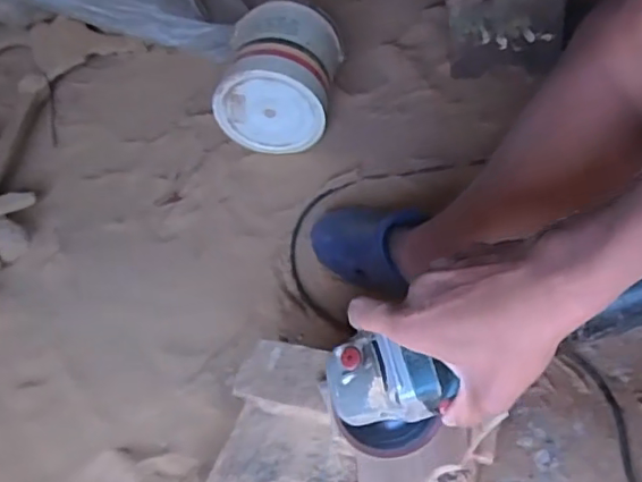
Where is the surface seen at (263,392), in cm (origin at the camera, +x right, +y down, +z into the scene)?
(-5.0, 13.5, 58.6)

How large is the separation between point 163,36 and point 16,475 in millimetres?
768

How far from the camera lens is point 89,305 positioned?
0.895m

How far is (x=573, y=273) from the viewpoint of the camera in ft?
1.130

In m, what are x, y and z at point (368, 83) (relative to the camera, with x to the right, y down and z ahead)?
(0.088, -0.293, 1.164)

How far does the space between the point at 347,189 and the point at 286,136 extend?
5.93 inches

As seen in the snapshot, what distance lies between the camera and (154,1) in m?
1.150

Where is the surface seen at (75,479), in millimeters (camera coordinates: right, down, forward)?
(-269, 261, 746)

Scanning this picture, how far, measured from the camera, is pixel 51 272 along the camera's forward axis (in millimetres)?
937

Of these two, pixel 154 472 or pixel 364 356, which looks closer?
pixel 364 356

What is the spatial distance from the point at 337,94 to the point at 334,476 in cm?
73.9

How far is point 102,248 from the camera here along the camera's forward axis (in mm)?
966

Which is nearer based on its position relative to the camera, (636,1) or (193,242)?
(636,1)

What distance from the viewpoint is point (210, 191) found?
3.336 ft

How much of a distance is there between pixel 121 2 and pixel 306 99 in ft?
1.375

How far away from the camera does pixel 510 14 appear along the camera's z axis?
1.006 m

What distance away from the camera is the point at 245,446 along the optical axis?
0.566 meters

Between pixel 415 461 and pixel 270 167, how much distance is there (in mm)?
647

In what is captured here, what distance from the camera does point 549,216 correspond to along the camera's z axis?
0.613 m

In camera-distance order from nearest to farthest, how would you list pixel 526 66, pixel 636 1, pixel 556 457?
pixel 636 1, pixel 556 457, pixel 526 66

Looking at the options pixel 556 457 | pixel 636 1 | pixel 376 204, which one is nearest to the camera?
pixel 636 1

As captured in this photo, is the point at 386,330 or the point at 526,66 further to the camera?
the point at 526,66

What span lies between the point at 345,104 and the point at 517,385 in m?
0.807
